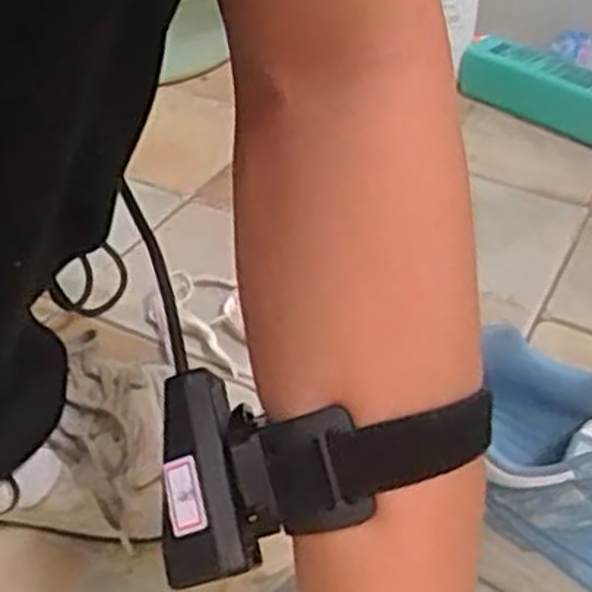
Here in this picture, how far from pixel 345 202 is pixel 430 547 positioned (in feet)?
0.358

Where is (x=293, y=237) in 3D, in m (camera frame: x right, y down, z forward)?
(0.000, -0.019, 0.279)

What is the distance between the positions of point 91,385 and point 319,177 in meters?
0.269

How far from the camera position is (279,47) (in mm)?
270

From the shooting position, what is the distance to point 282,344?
28.8cm

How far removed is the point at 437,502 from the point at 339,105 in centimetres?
12.6

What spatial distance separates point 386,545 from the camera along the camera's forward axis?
27.6 centimetres

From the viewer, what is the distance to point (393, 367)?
0.888 ft

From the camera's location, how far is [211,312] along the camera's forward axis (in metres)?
0.645

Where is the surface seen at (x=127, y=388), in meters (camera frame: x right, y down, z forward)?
(-0.090, 0.049, 0.504)

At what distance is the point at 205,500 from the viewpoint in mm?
308

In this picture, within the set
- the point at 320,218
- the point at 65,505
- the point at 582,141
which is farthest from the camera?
the point at 582,141

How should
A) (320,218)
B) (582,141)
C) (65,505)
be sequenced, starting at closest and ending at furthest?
(320,218) < (65,505) < (582,141)

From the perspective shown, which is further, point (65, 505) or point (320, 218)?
point (65, 505)

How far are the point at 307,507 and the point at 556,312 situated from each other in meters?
0.425

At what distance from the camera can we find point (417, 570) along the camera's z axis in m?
0.277

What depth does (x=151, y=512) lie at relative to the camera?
0.484 meters

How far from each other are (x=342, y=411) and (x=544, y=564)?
0.226 m

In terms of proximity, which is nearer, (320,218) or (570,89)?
(320,218)

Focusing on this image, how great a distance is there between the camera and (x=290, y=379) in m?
0.287

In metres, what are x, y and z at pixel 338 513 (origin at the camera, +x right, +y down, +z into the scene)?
(0.014, 0.065, 0.277)
